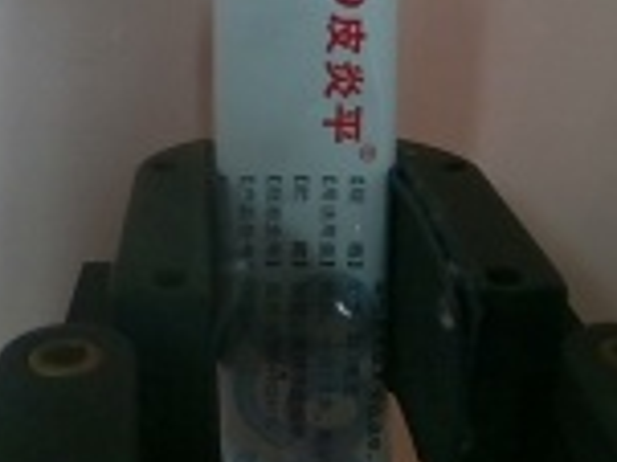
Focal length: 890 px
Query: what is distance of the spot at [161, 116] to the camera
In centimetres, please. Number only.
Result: 13.4
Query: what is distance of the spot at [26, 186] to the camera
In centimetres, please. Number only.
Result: 12.7
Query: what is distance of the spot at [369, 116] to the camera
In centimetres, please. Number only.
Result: 9.8
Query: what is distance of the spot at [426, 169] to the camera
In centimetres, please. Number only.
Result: 10.1
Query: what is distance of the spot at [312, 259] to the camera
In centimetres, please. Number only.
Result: 9.7
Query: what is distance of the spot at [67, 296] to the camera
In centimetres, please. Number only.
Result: 13.3
